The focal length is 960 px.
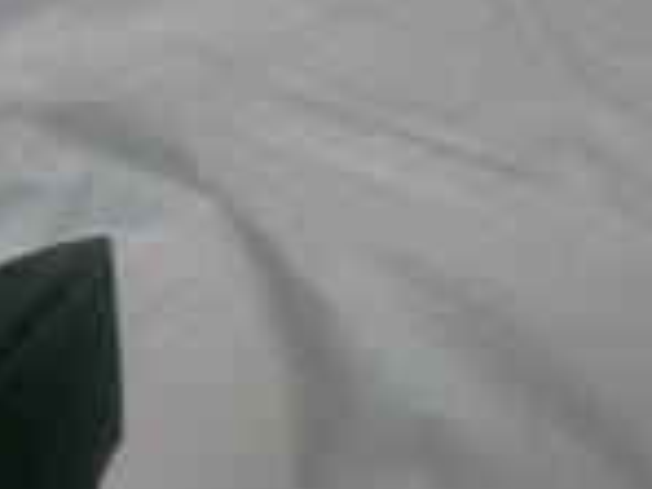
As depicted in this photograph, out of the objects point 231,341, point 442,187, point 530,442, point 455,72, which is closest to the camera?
point 530,442

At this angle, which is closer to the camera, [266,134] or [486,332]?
[486,332]

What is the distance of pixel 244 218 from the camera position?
0.734ft

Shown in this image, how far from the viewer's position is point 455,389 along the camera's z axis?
0.622 feet

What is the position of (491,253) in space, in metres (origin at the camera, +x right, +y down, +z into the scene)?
(0.037, 0.002, 0.211)

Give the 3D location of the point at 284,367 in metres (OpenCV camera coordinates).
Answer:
(-0.008, 0.025, 0.197)

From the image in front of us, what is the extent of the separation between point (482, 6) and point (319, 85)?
0.05 m

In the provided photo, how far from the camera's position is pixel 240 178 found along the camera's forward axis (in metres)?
0.23

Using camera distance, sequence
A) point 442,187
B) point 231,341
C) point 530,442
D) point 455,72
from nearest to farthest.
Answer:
point 530,442 < point 231,341 < point 442,187 < point 455,72

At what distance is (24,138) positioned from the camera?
0.24 meters

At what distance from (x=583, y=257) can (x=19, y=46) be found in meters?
0.16

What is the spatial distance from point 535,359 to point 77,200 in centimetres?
11.0

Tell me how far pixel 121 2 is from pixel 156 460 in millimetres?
146

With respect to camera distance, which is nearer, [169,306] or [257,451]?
[257,451]

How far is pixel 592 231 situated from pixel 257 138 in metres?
0.09

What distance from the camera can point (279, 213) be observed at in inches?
8.81

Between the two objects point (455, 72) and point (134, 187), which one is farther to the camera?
point (455, 72)

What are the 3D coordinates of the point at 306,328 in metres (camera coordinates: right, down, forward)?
(-0.004, 0.018, 0.203)

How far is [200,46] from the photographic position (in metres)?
0.27

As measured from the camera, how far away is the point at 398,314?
20.2cm

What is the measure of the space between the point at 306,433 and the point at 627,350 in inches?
2.65

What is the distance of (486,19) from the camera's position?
0.26 meters

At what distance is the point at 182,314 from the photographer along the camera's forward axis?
206 mm
